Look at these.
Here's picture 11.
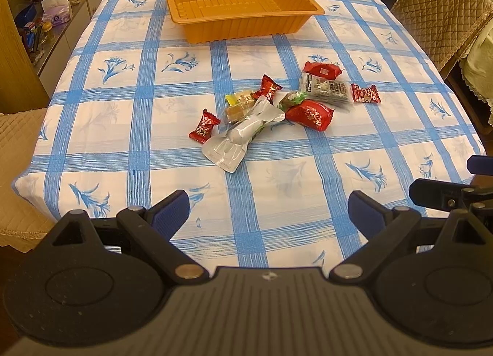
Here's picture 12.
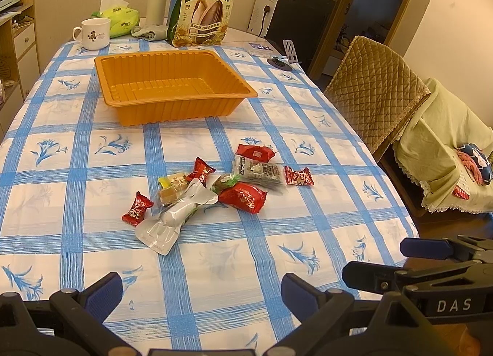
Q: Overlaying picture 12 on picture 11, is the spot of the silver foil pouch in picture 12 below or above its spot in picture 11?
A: below
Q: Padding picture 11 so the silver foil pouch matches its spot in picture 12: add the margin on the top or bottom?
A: top
